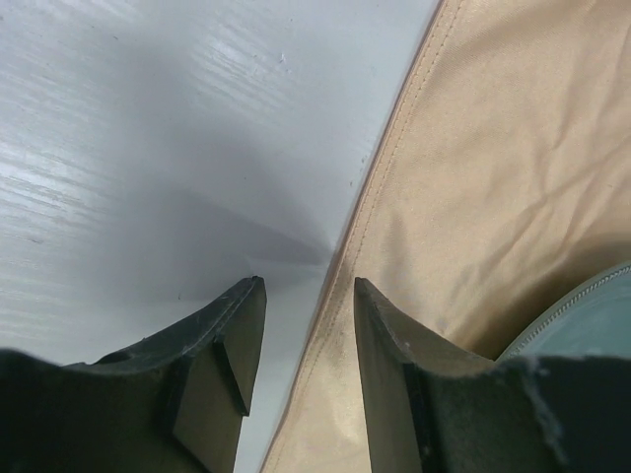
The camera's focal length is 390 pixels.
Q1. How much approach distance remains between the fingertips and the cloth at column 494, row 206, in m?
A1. Close to 0.044 m.

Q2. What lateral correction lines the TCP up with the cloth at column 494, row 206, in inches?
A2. Roughly 3.4 in right for the cloth at column 494, row 206.

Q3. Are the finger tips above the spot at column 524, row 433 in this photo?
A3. Yes.

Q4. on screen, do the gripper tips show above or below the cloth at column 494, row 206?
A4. The gripper tips appear below the cloth at column 494, row 206 in the shot.

